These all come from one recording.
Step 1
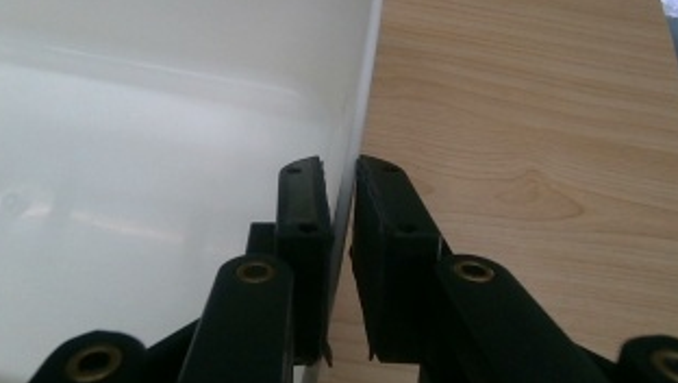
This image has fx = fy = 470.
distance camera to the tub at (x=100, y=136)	0.208 m.
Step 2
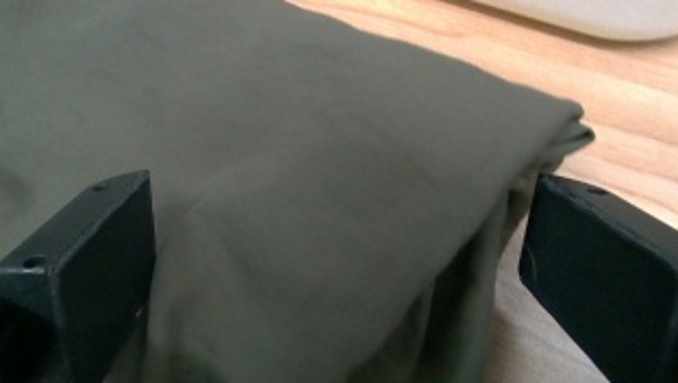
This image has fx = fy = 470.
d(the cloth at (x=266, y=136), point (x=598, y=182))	0.087 m.
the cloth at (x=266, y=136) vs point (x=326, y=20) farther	Point (x=326, y=20).
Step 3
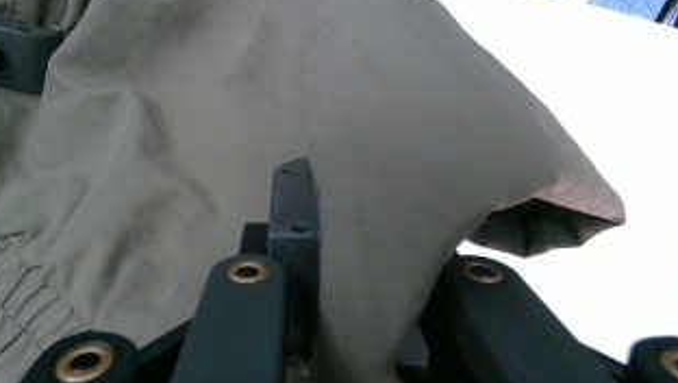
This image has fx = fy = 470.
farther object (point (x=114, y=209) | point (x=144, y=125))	Point (x=144, y=125).
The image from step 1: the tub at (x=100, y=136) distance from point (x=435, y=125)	0.160 m.
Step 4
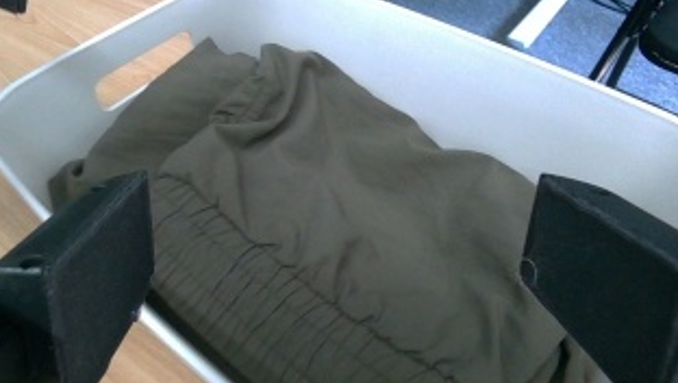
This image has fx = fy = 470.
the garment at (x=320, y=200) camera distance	0.248 m.
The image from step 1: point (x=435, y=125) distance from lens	0.236 m.
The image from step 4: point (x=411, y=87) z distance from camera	0.281 m.
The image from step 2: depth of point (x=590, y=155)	0.134 m.
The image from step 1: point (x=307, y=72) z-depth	0.220 m.
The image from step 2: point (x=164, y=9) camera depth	0.141 m.
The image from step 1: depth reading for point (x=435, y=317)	0.075 m.
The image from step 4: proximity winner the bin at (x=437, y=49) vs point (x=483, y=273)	Point (x=483, y=273).
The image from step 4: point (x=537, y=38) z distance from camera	1.524 m.
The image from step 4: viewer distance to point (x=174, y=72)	0.265 m.
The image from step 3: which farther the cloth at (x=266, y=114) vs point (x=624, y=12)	Point (x=624, y=12).
